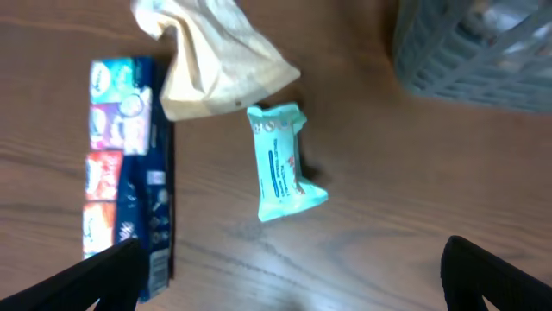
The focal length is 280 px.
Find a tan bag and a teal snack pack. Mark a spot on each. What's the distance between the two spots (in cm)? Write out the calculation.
Tan bag: at (216, 60), depth ≈ 31.6 cm
Teal snack pack: at (283, 164), depth ≈ 28.8 cm
Difference across the image ≈ 13.8 cm
Depth difference = 31.6 - 28.8 = 2.8 cm
Distance = √(difference across the image² + depth difference²) = √(13.8² + 2.8²) = 14.1 cm
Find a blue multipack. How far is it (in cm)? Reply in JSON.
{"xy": [125, 173], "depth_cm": 29.4}
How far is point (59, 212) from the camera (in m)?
0.367
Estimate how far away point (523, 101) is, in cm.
26.4
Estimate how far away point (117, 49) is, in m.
0.377
